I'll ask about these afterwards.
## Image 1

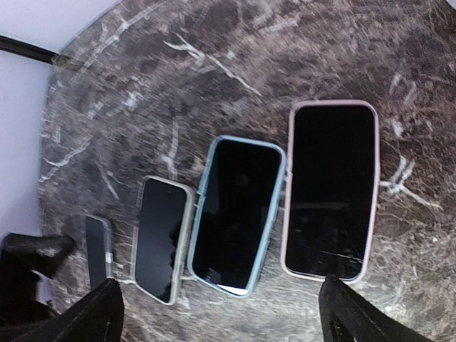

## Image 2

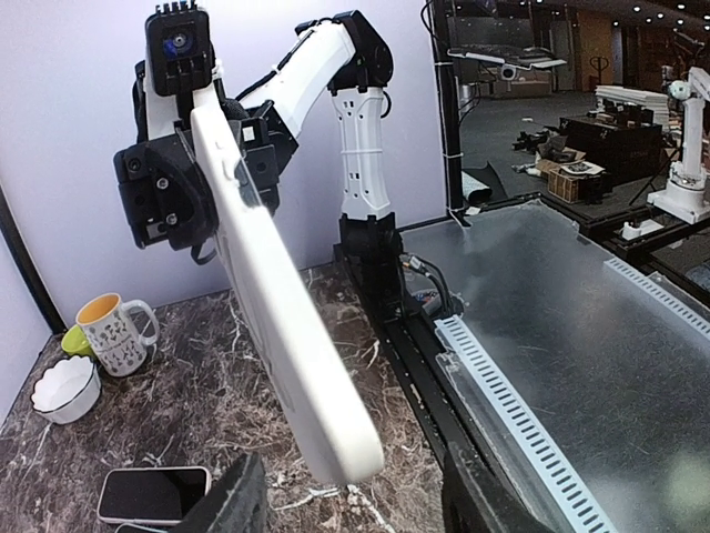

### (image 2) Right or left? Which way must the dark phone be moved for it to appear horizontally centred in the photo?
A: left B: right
B

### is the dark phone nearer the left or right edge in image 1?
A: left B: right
B

